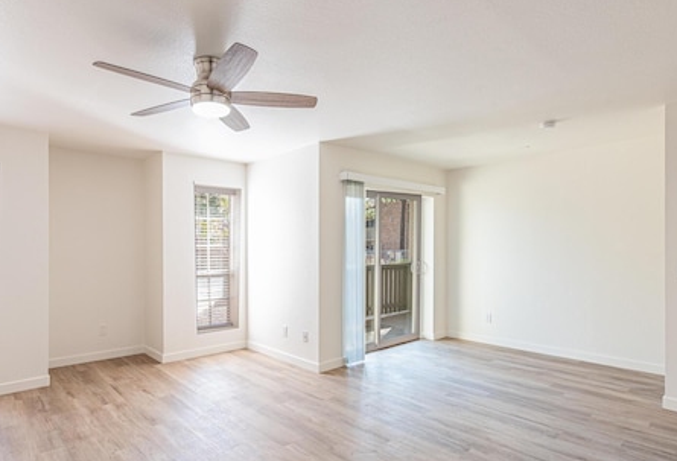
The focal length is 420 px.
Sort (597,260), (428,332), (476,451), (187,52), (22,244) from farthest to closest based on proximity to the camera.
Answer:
(428,332) > (597,260) > (22,244) > (476,451) > (187,52)

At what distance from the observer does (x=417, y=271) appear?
636 cm

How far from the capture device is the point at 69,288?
464cm

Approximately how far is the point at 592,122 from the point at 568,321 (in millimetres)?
2495

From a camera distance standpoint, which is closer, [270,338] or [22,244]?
[22,244]

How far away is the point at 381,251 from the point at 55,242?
405 centimetres

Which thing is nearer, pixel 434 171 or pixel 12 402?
pixel 12 402

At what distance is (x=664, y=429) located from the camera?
3393 millimetres

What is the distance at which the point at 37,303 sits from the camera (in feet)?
12.5

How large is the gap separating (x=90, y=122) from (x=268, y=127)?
1622mm

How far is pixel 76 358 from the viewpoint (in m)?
4.67

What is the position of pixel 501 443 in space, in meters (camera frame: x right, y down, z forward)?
(1.12, 1.51, 3.08)

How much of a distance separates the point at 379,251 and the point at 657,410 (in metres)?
3.05

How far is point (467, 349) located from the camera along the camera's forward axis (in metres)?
5.77

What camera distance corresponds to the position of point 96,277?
486cm

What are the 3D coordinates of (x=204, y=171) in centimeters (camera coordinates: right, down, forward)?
(-174, -76, 521)

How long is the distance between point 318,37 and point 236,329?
4.22m

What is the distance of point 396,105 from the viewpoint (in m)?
3.47

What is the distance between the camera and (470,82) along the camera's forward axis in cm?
304

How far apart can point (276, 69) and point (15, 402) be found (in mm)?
3674

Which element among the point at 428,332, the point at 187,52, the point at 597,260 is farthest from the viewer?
the point at 428,332

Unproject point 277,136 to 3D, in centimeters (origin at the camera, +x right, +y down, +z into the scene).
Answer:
(-65, -97, 429)

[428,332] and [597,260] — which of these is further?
[428,332]
